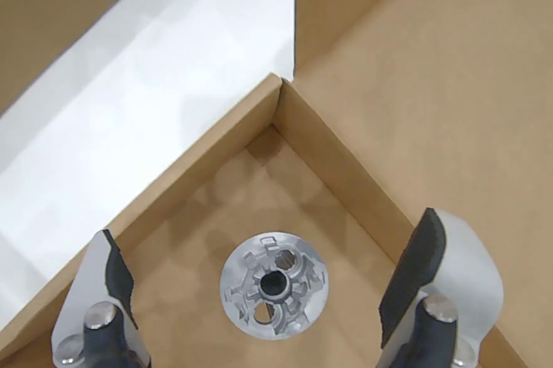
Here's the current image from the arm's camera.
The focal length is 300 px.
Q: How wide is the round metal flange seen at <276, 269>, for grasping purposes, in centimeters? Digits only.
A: 5.5
